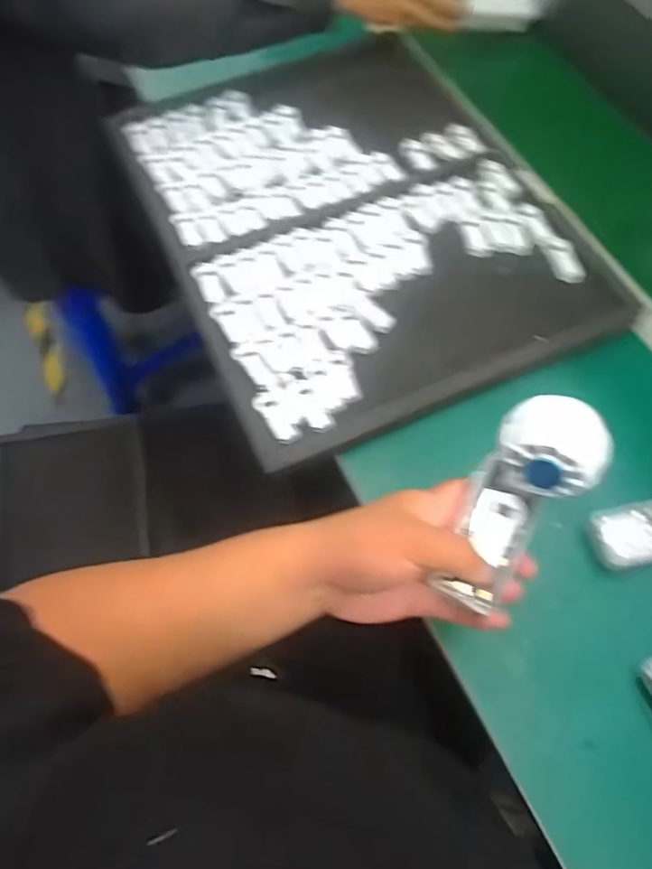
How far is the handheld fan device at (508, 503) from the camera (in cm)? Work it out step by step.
Opposite edges: (590, 405), (436, 589)
True size ≈ 15.8 cm
Apparent size = sqrt((590 - 436)^2 + (589 - 405)^2) = 240 px
Focal length ≈ 580 px
Distance = focal length * true size / apparent size = 580 * 15.8 / 240 = 38.2 cm
